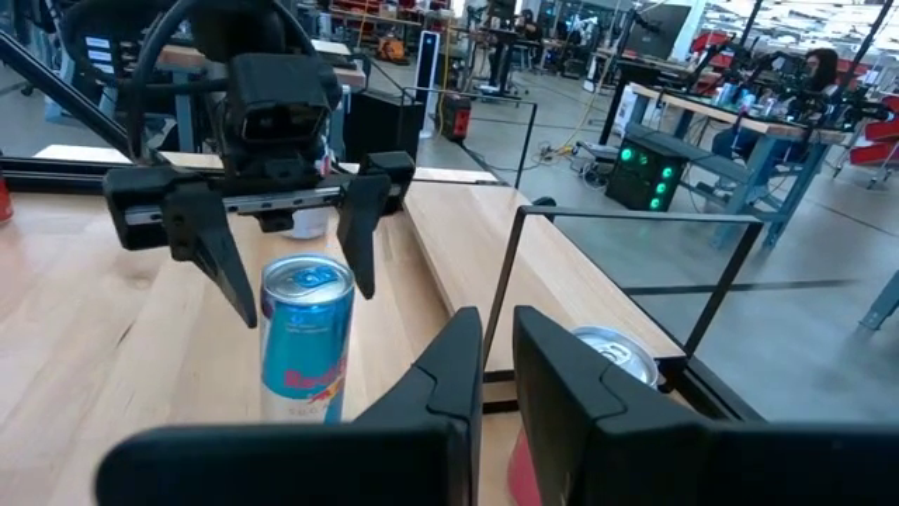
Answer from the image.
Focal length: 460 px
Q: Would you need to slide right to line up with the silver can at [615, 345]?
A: Yes.
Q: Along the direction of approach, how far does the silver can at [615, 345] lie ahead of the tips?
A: Estimated 137 mm.
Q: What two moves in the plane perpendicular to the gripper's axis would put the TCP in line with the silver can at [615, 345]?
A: Shift 87 mm to the right and 90 mm down.
